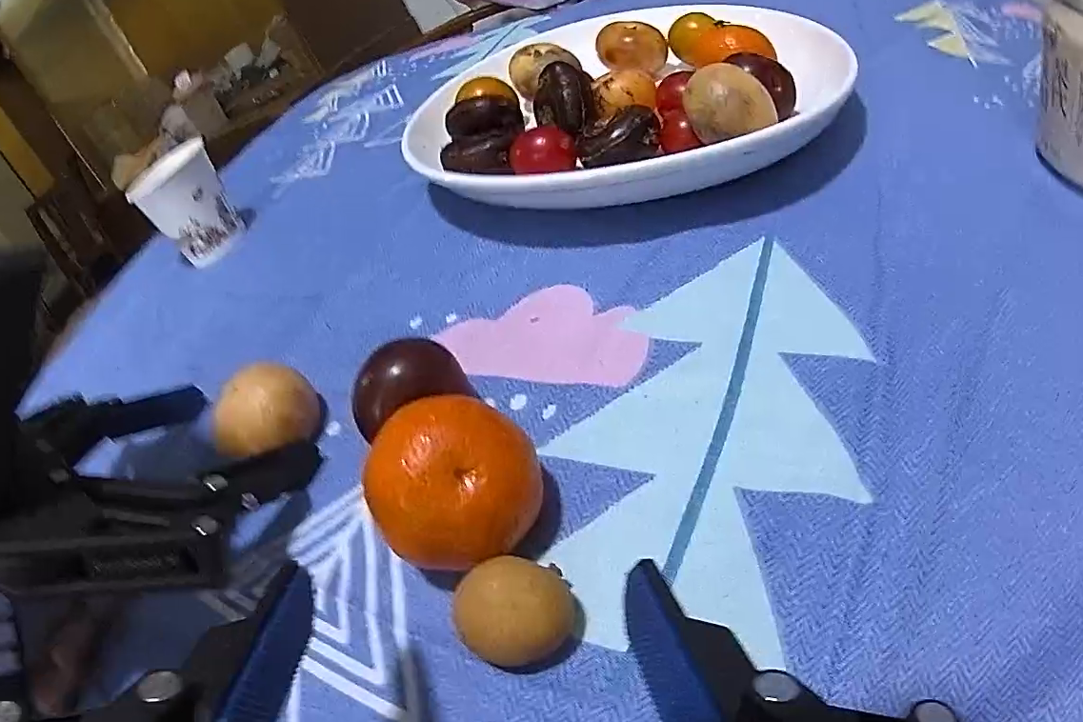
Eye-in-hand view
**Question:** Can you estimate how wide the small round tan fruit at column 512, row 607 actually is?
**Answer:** Something like 1.2in.

